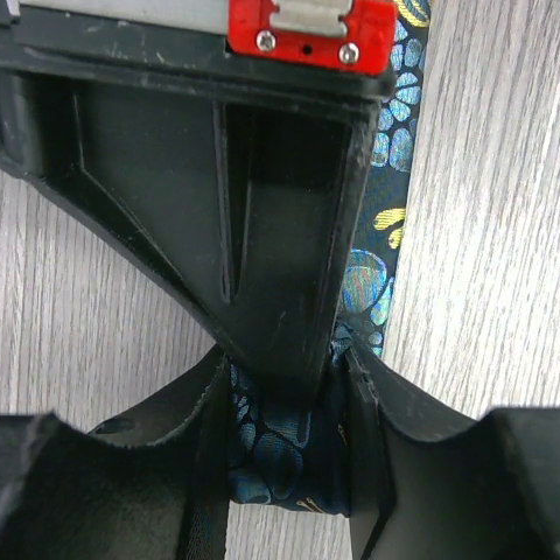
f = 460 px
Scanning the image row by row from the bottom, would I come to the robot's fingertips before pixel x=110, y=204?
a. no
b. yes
b. yes
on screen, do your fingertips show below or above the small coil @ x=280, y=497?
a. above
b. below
a. above
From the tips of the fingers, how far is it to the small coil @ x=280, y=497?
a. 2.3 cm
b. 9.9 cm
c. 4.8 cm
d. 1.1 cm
c. 4.8 cm
